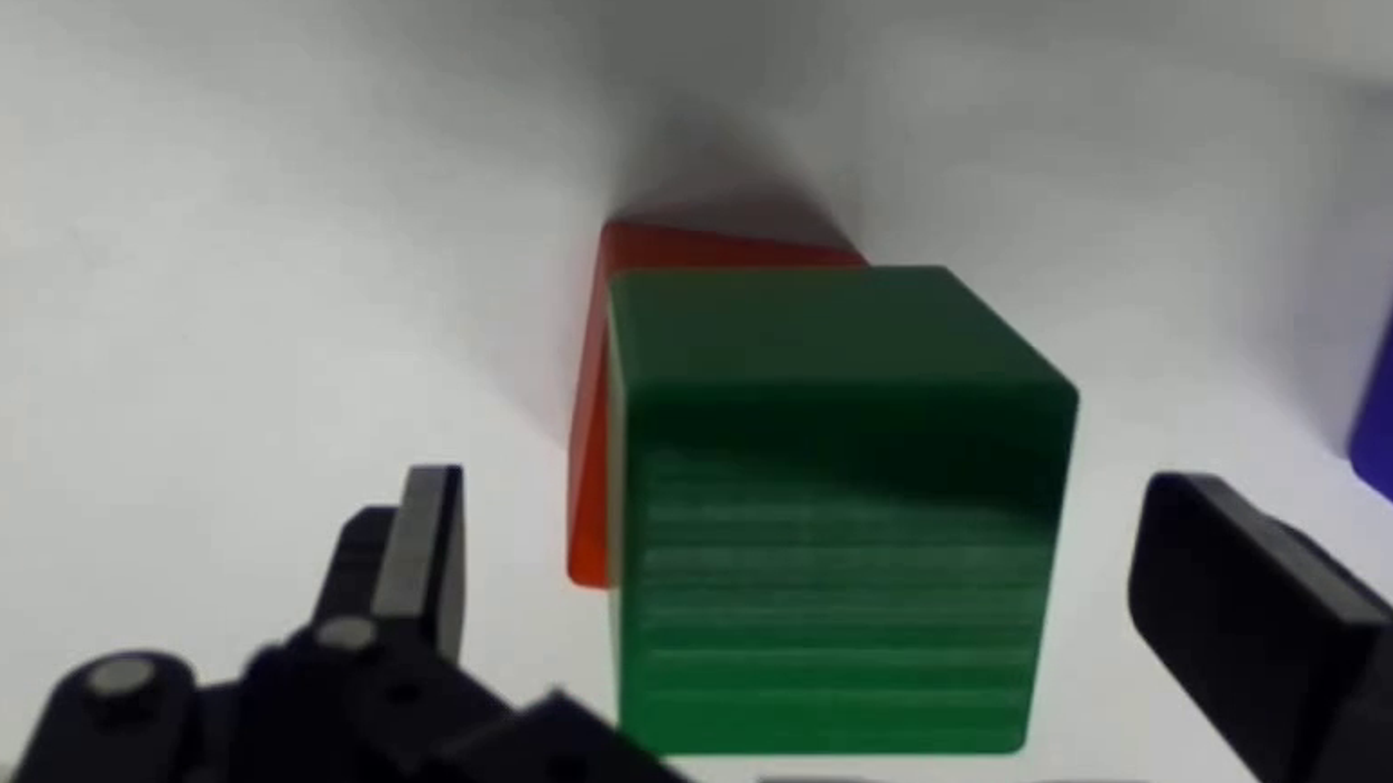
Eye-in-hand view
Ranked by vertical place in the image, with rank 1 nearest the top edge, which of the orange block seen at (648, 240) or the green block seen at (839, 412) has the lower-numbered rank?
the orange block

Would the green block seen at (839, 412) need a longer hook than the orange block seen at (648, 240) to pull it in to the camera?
no

